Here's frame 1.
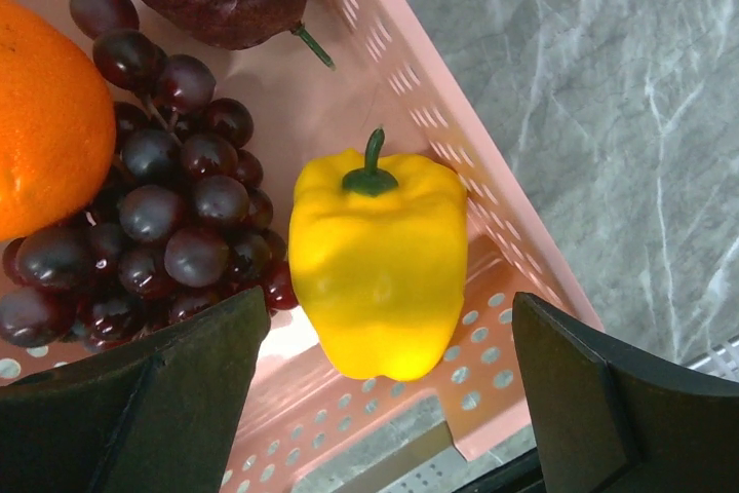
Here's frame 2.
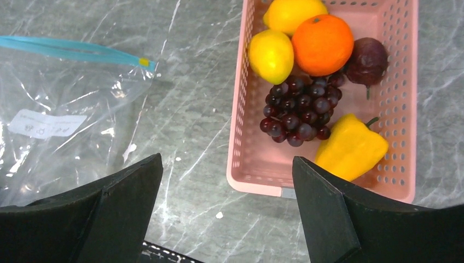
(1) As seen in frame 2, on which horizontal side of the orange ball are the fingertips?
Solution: left
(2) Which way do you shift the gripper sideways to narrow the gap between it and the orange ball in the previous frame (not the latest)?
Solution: left
